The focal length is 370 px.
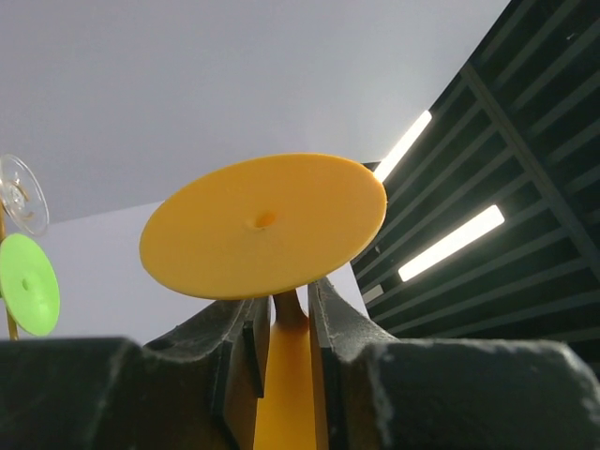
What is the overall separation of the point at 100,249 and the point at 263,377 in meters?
0.991

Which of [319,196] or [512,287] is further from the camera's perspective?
[512,287]

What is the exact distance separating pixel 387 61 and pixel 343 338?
0.847m

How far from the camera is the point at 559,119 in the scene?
158.7 cm

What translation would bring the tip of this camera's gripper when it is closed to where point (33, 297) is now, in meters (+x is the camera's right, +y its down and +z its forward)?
(-0.196, 0.035, 0.119)

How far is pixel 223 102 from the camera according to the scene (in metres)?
0.758

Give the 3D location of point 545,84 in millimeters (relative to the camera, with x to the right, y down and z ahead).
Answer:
(1054, -629, 1586)

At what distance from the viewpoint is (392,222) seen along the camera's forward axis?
2826 millimetres

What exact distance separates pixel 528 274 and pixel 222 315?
216.3 centimetres

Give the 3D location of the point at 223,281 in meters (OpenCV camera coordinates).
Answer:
(-0.020, 0.013, 0.093)

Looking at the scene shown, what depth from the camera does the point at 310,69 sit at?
2.465 ft

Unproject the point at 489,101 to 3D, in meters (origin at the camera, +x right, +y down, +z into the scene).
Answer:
(0.884, -0.604, 1.731)

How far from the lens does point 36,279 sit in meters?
0.276

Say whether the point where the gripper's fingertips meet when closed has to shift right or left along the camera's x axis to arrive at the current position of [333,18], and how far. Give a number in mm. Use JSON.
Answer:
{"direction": "right", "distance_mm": 57}

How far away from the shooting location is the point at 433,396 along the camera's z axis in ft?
0.101

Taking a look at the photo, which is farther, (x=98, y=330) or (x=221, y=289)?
(x=98, y=330)

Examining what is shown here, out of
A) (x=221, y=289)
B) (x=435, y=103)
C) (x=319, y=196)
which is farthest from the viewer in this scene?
(x=435, y=103)

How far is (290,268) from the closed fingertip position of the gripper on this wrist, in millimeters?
58

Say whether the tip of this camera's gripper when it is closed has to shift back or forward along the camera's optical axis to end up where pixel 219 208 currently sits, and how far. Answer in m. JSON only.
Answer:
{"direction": "back", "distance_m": 0.032}

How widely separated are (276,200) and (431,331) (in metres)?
2.981

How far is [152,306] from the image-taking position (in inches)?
36.37

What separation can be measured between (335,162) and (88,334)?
944 millimetres

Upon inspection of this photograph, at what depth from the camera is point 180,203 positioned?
12.3 centimetres

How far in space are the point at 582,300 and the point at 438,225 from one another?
918 millimetres

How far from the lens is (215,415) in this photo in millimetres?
60

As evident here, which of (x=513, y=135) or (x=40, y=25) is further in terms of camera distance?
(x=513, y=135)

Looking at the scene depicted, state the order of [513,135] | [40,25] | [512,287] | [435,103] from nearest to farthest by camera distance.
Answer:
1. [40,25]
2. [513,135]
3. [512,287]
4. [435,103]
